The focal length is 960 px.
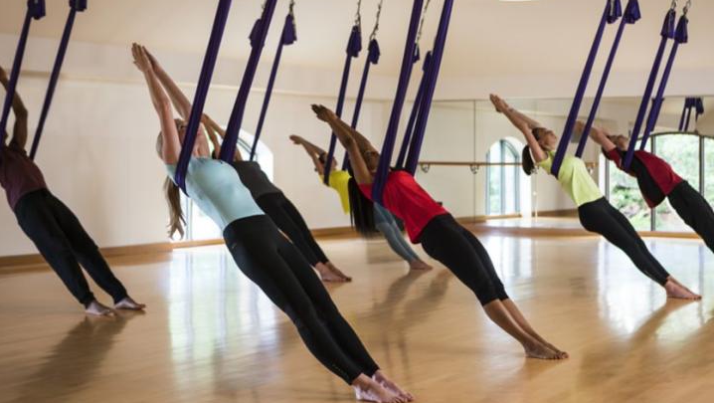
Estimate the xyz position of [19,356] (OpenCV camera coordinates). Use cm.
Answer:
(-175, 81, 499)

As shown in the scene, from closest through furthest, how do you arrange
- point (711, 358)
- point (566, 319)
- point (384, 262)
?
point (711, 358), point (566, 319), point (384, 262)

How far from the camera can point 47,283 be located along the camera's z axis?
27.4ft

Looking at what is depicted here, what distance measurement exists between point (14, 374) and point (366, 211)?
1928mm

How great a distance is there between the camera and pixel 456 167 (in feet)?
46.2

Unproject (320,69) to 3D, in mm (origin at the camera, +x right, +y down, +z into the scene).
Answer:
(-482, -1758, 12744)

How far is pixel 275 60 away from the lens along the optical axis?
7.28 meters

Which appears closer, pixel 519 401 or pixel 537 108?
pixel 519 401

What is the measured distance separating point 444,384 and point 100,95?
741 centimetres

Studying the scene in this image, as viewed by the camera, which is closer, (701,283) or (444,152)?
(701,283)

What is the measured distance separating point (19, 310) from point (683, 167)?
894 cm

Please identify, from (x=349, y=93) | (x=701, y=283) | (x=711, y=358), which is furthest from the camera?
(x=349, y=93)

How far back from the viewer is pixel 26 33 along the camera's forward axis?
234 inches

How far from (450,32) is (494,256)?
3.48 m

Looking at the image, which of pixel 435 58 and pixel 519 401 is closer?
pixel 519 401

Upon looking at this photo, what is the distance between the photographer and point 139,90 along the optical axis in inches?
434

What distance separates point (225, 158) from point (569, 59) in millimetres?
9386

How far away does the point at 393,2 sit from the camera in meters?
11.4

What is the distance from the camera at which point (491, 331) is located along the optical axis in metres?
5.56

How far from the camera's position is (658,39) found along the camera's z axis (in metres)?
11.9

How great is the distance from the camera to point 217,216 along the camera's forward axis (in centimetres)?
397

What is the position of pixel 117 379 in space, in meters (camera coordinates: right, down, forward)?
(-1.10, 0.82, 4.42)

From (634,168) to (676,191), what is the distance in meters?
0.37
